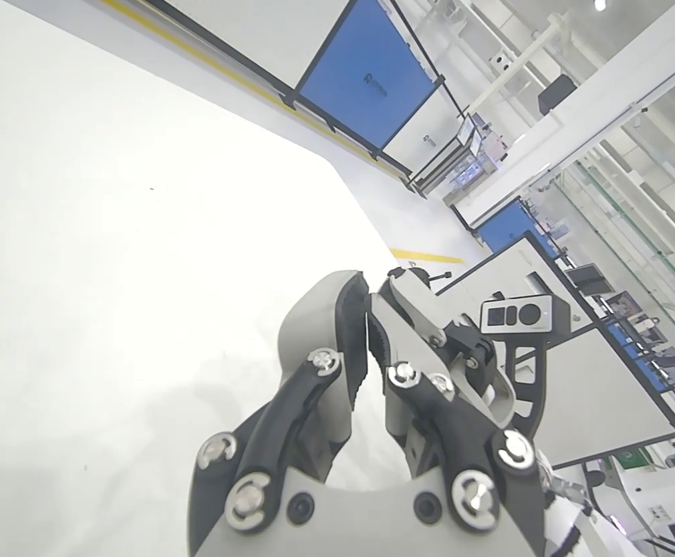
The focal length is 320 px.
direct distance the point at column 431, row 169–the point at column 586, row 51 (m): 2.7
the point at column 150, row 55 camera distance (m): 1.5
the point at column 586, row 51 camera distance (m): 3.7
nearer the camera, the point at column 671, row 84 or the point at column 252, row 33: point at column 252, row 33
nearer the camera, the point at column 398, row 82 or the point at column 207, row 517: point at column 207, row 517
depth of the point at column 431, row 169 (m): 3.6
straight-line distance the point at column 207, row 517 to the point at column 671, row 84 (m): 4.3
